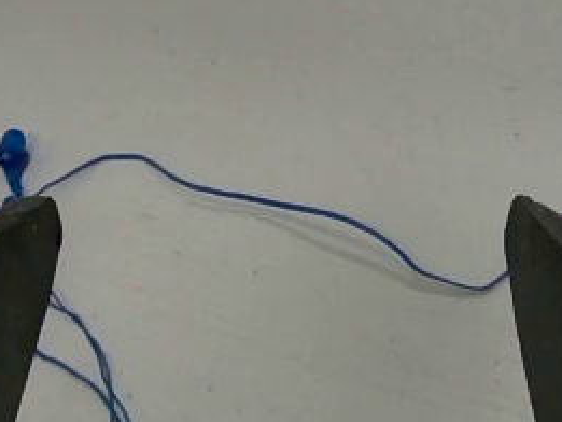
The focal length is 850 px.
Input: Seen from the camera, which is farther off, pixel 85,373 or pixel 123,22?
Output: Pixel 123,22
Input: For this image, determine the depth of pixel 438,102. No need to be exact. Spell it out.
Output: Thirty-six centimetres
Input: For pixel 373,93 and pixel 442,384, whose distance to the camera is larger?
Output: Pixel 373,93
